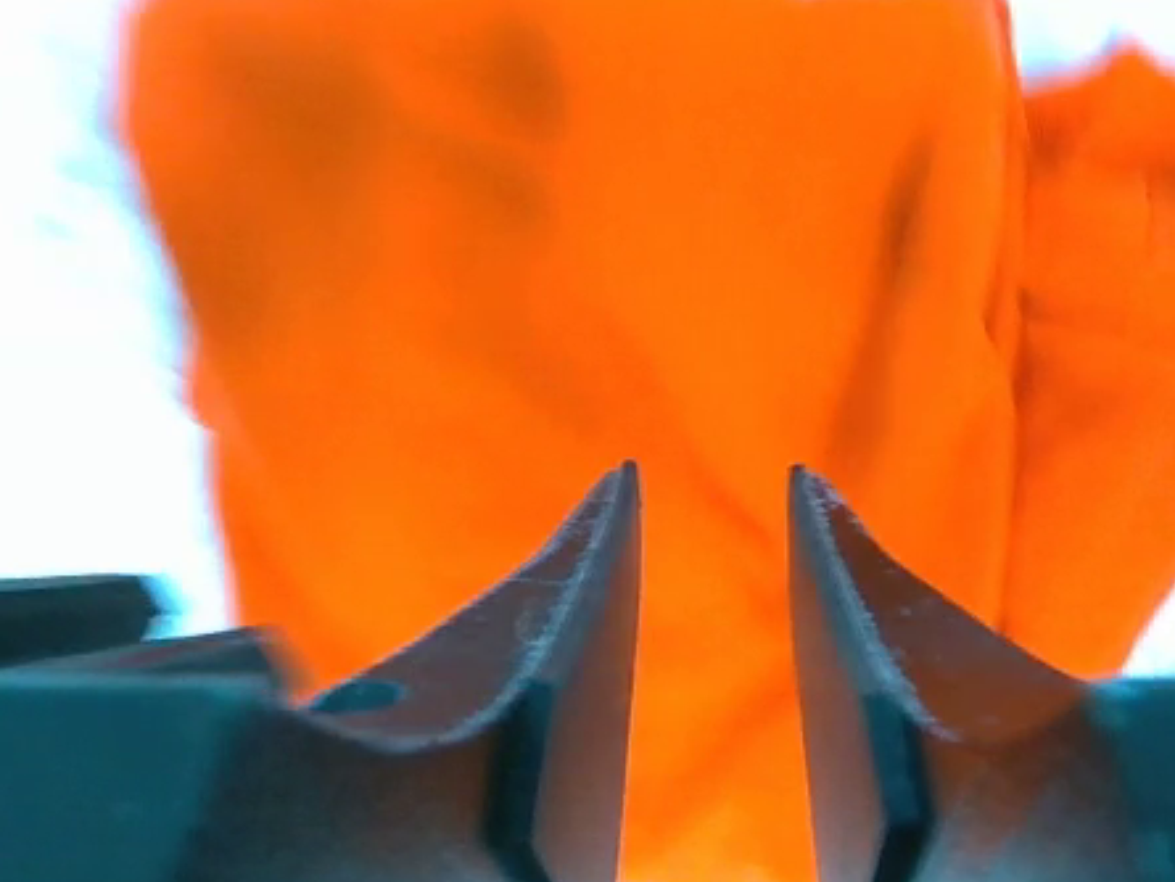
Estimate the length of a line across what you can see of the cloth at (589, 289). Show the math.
True span ≈ 24.5 cm
Opposite edges: (132, 19), (1148, 620)
Span in pixels = √((1148 − 132)² + (620 − 19)²) = 1180 px
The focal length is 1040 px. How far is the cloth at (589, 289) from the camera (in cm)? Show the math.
Distance = focal length × true span / span in pixels = 1040 × 24.5 / 1180 = 21.6 cm
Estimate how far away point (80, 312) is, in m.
0.264
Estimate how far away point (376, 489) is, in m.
0.221
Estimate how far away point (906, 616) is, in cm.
9.3
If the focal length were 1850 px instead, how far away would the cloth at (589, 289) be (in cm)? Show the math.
Distance = focal length × true span / span in pixels = 1850 × 24.5 / 1180 = 38.4 cm
